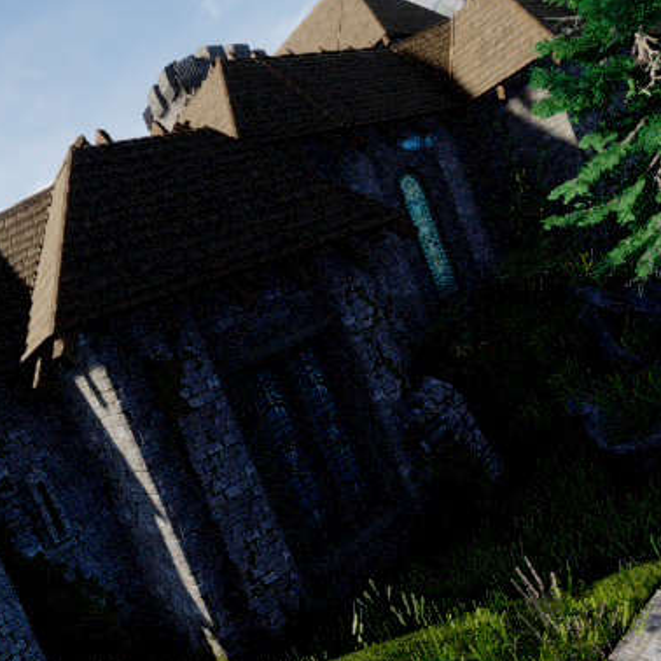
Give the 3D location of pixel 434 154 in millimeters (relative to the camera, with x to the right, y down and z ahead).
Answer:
(3018, -5253, 18014)

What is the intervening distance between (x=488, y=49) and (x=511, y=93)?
162 centimetres

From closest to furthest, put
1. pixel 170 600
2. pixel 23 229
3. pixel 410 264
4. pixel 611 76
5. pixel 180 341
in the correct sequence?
pixel 180 341
pixel 170 600
pixel 23 229
pixel 611 76
pixel 410 264

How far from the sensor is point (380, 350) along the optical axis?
424 inches

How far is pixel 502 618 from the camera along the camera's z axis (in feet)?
24.7

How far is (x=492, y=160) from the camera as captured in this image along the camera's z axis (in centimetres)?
1913

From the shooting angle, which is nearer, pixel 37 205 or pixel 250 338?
pixel 250 338

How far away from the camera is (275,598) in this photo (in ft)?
27.5

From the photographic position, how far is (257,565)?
831 centimetres

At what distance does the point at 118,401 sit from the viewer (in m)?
7.72

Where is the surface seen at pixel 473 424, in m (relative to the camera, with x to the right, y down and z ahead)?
(2.75, 1.89, 11.42)

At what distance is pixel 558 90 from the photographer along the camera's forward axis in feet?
37.3

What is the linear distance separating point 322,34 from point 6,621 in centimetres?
3185

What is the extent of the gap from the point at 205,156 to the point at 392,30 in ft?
66.5

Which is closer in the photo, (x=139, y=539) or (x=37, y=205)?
(x=139, y=539)

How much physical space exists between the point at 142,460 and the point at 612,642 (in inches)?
256

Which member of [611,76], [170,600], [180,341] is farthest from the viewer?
[611,76]

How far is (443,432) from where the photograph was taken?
35.9 ft

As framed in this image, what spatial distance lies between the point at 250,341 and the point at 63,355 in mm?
3282

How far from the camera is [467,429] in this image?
37.2 ft

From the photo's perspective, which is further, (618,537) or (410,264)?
(410,264)

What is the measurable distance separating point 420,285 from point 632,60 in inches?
276

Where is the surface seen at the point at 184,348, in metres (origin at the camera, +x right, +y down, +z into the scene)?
(-2.24, 0.29, 8.29)
